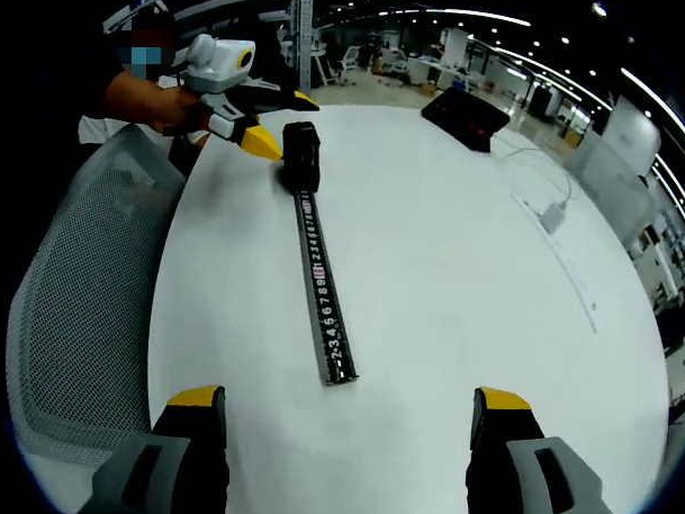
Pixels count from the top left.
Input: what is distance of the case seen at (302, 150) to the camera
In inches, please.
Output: 11.0 inches.
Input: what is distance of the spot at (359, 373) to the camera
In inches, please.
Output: 6.9 inches.
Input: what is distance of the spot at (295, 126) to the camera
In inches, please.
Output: 11.0 inches.
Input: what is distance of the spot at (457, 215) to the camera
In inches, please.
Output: 11.4 inches.
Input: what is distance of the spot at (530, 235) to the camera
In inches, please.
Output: 11.1 inches.
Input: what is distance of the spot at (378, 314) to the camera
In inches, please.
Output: 8.2 inches.
